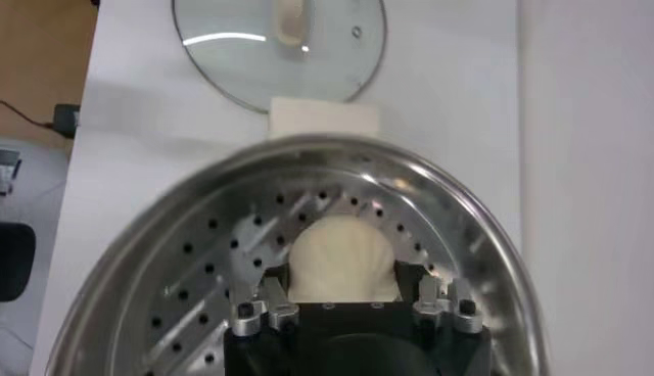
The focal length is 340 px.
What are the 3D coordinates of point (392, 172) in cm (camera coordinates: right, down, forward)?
(4.6, -1.6, 24.4)

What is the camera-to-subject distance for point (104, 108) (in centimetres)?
38.8

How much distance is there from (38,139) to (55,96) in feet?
0.459

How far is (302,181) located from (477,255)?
0.480 feet

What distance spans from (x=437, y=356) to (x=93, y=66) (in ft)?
1.532

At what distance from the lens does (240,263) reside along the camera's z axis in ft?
0.848

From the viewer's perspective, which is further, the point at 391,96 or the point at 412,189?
the point at 391,96

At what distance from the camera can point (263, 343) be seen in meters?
0.137

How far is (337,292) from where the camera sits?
0.713 feet

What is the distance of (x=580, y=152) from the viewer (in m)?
0.508

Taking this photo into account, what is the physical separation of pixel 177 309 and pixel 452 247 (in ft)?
0.700

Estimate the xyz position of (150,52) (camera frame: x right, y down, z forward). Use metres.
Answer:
(-0.219, -0.173, 0.409)

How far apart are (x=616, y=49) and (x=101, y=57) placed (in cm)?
75.4

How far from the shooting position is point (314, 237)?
0.238m

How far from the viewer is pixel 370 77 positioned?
46.2cm

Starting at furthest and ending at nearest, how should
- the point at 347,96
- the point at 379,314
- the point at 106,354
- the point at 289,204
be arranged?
the point at 347,96, the point at 289,204, the point at 106,354, the point at 379,314

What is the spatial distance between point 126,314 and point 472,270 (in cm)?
25.3

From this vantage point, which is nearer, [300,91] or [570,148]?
[300,91]

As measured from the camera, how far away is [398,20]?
19.07 inches

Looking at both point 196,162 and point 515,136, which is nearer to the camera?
point 196,162

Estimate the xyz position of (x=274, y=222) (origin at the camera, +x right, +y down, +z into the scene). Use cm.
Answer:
(-4.4, 2.2, 26.9)

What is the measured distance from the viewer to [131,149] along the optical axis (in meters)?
0.387

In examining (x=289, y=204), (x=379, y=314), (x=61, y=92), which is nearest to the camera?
(x=379, y=314)
